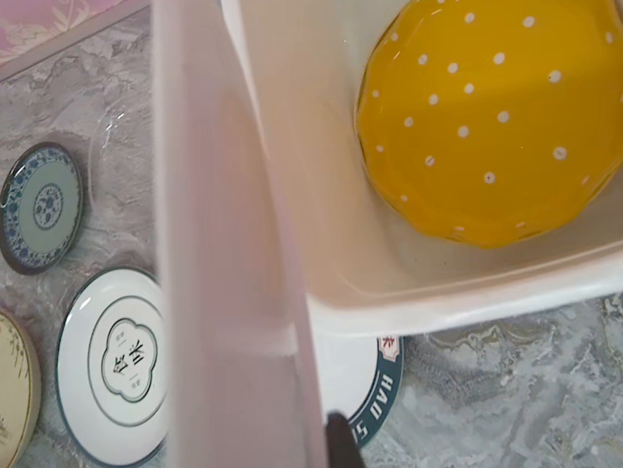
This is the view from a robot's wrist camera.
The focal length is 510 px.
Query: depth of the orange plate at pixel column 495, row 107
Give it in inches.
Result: Approx. 14.4 inches.
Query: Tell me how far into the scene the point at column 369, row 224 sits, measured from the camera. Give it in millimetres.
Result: Approx. 388 millimetres.
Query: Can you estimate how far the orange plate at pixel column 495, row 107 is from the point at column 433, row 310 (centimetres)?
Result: Approx. 19.1 centimetres.
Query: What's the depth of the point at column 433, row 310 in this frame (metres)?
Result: Approx. 0.236 metres.
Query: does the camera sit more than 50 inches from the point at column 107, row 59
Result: No.
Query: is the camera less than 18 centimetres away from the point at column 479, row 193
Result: No.
